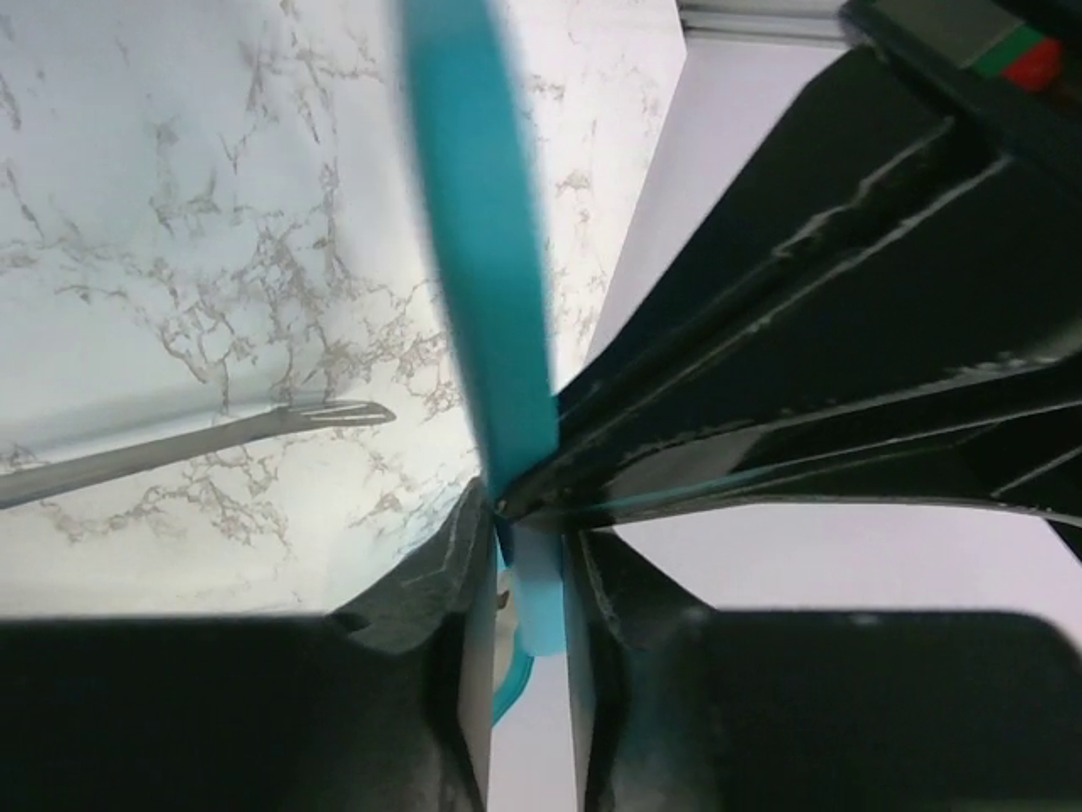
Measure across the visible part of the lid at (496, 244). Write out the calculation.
Physical size ≈ 1.4 cm
Edges: (433, 255), (541, 237)
Size in pixels = √((541 - 433)² + (255 - 237)²) = 109 px
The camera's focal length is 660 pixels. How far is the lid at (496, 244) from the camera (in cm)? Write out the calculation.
Depth = focal length × physical size / size in pixels = 660 × 1.4 / 109 = 8.5 cm
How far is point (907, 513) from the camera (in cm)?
58.6
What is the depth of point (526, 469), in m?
0.105
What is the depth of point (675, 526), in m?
0.655
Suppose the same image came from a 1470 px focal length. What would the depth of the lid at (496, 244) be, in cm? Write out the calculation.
Depth = focal length × physical size / size in pixels = 1470 × 1.4 / 109 = 18.9 cm
